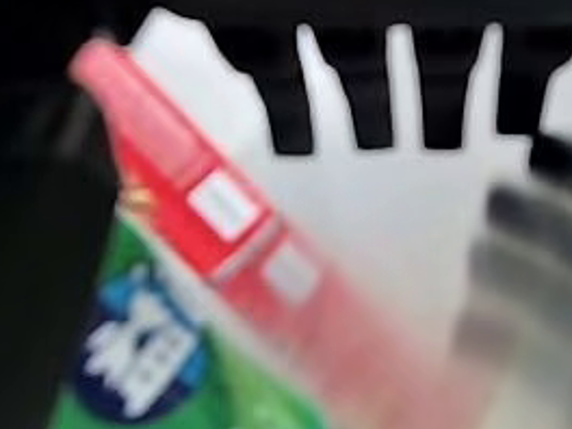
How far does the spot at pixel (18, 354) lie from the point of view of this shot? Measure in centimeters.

7.4 centimeters from the camera.

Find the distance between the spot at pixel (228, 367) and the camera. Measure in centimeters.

Estimated at 11.2 centimeters.

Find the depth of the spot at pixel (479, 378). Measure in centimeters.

Roughly 21.8 centimeters.

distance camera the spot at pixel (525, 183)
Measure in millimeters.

Roughly 229 millimeters from the viewpoint.

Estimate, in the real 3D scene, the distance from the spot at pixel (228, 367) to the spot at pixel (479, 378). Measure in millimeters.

Close to 133 millimeters.

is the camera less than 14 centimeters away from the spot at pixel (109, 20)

Yes.

